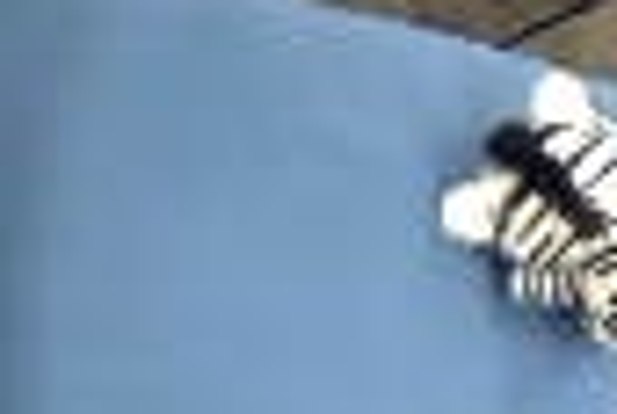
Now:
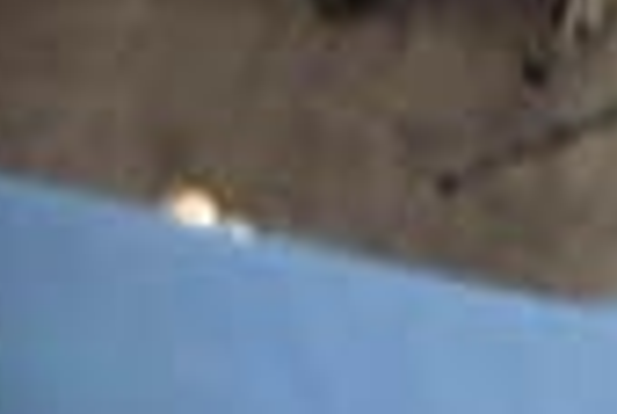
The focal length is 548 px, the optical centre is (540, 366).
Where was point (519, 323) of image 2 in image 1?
[607, 101]
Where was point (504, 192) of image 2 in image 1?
hidden
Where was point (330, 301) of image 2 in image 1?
[458, 70]
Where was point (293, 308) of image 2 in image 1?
[429, 74]
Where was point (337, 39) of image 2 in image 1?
out of view
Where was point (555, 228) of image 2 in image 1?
hidden
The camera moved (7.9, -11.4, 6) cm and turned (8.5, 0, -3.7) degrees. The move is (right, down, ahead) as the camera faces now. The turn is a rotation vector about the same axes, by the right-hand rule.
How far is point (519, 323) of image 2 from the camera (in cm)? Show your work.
Same point in image 1: (607, 101)
Lens distortion: too large to triangulate
Depth ≈ 37.2 cm
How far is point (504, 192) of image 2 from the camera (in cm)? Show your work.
Same point in image 1: hidden, so can't triangulate
Depth ≈ 120.6 cm
